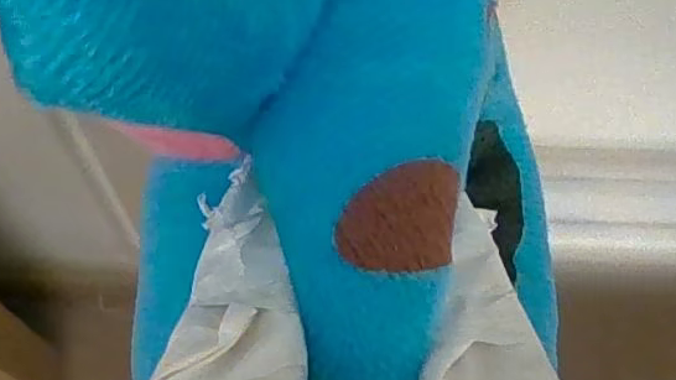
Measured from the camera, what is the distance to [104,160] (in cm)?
52.5

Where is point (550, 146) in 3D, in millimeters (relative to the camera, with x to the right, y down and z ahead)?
(186, -38, 738)

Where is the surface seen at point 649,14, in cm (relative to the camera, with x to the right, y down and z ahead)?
(29.1, -16.6, 79.5)

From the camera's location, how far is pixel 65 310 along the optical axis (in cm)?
72.9

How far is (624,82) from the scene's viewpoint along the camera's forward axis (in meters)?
0.76

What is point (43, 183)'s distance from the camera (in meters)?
0.54

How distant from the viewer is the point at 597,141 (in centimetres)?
74.0

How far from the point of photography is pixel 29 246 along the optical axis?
641 millimetres

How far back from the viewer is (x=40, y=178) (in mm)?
534

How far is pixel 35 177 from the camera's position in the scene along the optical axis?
1.751ft

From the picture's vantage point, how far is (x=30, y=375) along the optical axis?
0.62m
